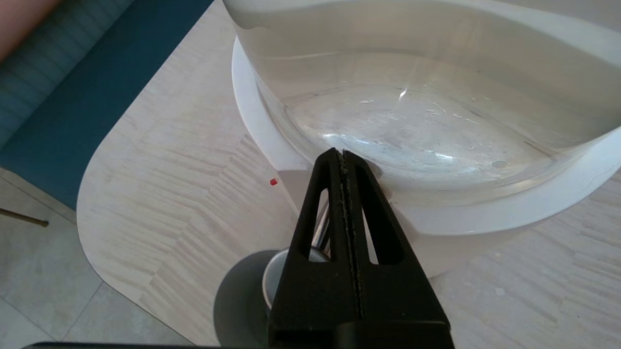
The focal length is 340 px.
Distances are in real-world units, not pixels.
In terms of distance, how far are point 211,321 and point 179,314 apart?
39 mm

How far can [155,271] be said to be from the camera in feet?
1.296

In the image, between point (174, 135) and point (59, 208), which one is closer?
point (174, 135)

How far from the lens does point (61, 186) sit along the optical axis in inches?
31.61

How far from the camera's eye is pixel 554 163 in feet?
0.467

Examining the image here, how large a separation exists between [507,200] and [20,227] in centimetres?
190.7

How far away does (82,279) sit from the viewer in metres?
1.279

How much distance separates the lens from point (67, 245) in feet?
4.442

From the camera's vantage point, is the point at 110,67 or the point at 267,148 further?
the point at 110,67

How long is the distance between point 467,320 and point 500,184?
0.225m

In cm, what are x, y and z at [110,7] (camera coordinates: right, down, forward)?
(-60.6, -50.6, 99.6)

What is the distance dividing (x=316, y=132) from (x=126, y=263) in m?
0.357

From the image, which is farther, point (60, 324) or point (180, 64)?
point (60, 324)

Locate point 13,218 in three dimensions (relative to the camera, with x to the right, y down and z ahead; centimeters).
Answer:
(-134.5, 19.9, 147.3)

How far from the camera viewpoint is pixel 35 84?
0.882 m

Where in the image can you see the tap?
(320,227)

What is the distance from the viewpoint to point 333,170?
0.115 metres

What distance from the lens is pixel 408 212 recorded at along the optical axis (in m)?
0.136
